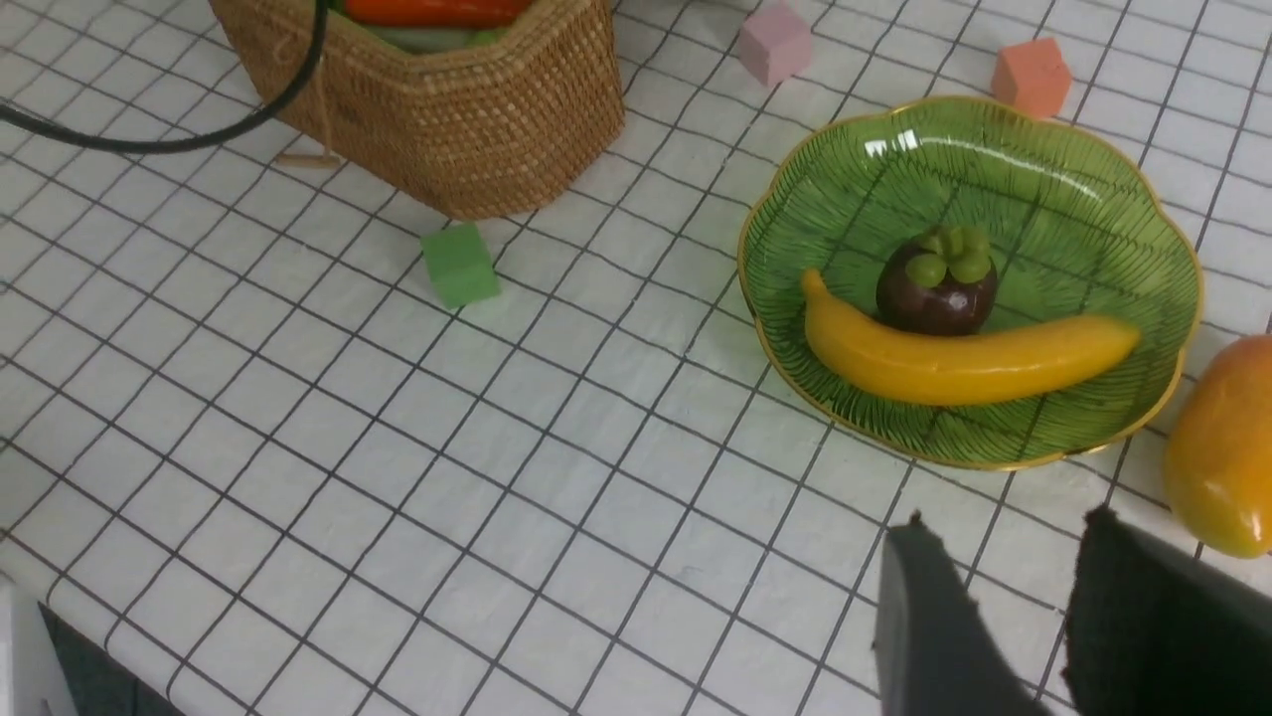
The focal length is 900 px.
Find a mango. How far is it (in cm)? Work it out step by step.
Location: (1216, 456)
Edges: (1216, 355), (1216, 550)
Size in the image = 550 - 355 = 195 px
Real size: about 10.1 cm
Depth = focal length * real size / size in the image = 900 * 10.1 / 195 = 46.6 cm
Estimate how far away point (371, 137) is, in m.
0.568
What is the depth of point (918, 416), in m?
0.506
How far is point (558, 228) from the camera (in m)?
0.592
